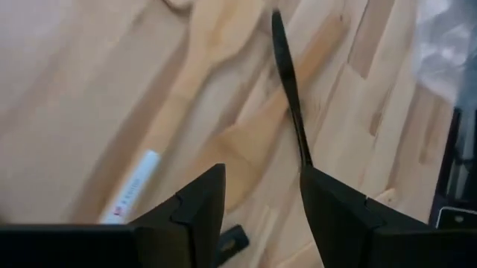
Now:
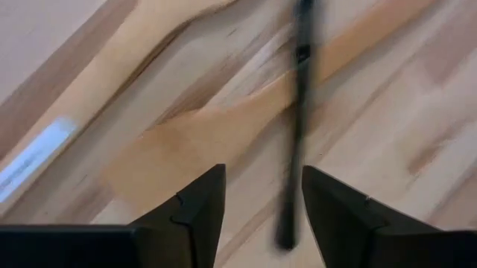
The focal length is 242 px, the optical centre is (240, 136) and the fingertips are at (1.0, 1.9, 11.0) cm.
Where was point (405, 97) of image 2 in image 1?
[349, 87]
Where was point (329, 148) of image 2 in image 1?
[318, 131]
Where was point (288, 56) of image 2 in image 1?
[276, 79]
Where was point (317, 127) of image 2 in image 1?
[306, 120]
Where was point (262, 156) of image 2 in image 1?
[281, 147]
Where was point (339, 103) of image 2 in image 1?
[313, 101]
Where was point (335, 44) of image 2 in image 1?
[299, 66]
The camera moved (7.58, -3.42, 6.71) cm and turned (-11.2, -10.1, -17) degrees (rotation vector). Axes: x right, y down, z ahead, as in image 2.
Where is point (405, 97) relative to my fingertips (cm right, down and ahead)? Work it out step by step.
Same point in image 1: (349, 87)
Lens distortion: small
Corrected for the turn = (349, 87) rotated by (11.2, 10.1, 17) degrees = (432, 75)
Parallax in x = 432 - 405 = 27 px
Pixels from centre = 432 - 240 = 192 px
Depth = (focal length * move right - pixels from centre * move ahead) / parallax = (242 * 7.58 - 192 * 6.71) / 27 = (1834.36 - 1288.32) / 27 = 546.04 / 27 = 20.2 cm
Right of the camera: about 13.9 cm
Down from the camera: about -3.3 cm
Offset = (right, down, depth) - fingertips = (13.9, -3.3, 20.2) - (1.0, 1.9, 11.0) = (12.9, -5.2, 9.2) cm
Would closing now pinch that exact spot? no
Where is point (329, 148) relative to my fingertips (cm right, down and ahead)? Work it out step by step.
Same point in image 1: (318, 131)
Lens distortion: small
Corrected for the turn = (318, 131) rotated by (11.2, 10.1, 17) degrees = (375, 113)
Parallax in x = 375 - 329 = 46 px
Pixels from centre = 375 - 240 = 135 px
Depth = (focal length * move right - pixels from centre * move ahead) / parallax = (242 * 7.58 - 135 * 6.71) / 46 = (1834.36 - 905.85) / 46 = 928.51 / 46 = 20.2 cm
Right of the camera = (x - centre x) * depth / focal length = (329 - 240) * 20.2 / 242 = 7.4 cm
Down from the camera = (y - centre y) * depth / focal length = (148 - 136) * 20.2 / 242 = 1.0 cm
Offset = (right, down, depth) - fingertips = (7.4, 1.0, 20.2) - (1.0, 1.9, 11.0) = (6.4, -0.9, 9.2) cm
Would closing now pinch that exact spot? no
